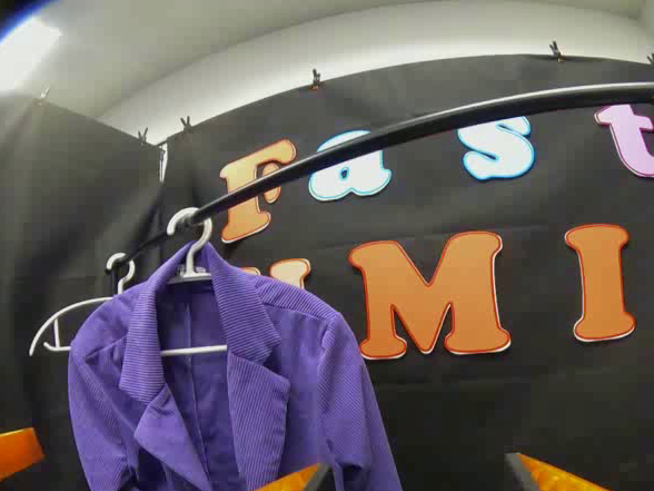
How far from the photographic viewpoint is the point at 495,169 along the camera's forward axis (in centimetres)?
84.0

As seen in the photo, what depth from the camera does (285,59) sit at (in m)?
1.19

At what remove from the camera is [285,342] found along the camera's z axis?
0.42 metres

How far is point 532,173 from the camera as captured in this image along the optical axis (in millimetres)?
796

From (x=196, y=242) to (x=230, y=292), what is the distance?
97mm

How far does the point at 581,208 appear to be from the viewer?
2.383 ft

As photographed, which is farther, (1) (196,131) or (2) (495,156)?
(1) (196,131)

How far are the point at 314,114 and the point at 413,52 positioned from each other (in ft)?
1.42

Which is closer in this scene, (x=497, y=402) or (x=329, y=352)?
(x=329, y=352)

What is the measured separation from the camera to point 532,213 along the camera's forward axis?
772 mm

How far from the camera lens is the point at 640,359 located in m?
0.57

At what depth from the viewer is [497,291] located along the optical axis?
0.76 meters

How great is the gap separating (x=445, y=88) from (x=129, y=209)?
3.535 ft

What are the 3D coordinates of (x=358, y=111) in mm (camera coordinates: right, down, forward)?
(73, -463, 1016)

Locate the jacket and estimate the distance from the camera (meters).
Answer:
(217, 425), 0.404 meters

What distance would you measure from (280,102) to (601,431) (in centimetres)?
144.1

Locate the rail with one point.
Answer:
[468,110]

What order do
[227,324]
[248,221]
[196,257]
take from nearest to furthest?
[227,324] < [196,257] < [248,221]

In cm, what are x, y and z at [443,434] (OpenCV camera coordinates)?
(27.3, 52.7, 72.8)
